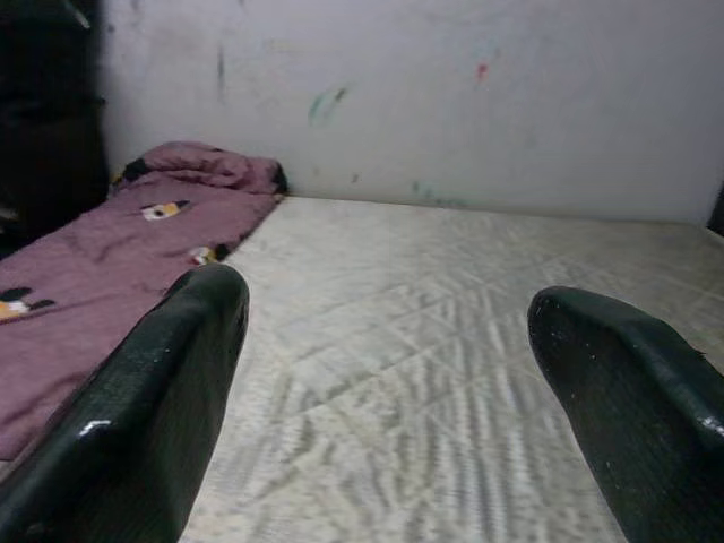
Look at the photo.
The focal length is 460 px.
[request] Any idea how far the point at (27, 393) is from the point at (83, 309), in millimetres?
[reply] 209 mm.
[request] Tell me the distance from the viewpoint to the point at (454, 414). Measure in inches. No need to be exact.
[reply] 24 in.
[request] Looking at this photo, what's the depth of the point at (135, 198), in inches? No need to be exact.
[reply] 47 in.
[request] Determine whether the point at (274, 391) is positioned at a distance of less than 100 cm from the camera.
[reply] Yes.
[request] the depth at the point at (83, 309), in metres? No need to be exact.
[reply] 0.76 m.
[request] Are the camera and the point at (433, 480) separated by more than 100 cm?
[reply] No.
